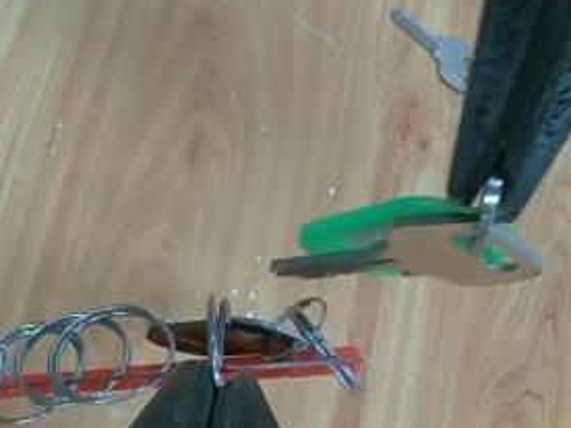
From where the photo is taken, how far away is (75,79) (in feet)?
1.086

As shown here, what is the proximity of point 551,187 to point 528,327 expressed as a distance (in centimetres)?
7.5

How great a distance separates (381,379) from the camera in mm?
379

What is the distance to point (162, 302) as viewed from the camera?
1.092 feet

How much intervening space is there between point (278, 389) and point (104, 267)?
0.086 m

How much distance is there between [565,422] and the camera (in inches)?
17.04

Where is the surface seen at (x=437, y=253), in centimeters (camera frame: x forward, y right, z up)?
(14.3, 2.4, -0.7)

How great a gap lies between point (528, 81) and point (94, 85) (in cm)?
24.5

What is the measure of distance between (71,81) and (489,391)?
232mm

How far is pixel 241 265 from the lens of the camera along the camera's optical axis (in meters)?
0.353

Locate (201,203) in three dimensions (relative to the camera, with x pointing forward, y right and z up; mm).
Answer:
(350, -33, 3)

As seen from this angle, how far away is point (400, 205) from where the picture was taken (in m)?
0.144

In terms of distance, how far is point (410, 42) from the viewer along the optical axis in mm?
423

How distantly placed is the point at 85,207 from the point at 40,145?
2.7 centimetres

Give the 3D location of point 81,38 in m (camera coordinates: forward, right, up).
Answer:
(0.335, -0.076, 0.065)

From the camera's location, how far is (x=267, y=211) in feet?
1.198

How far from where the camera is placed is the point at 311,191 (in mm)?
378
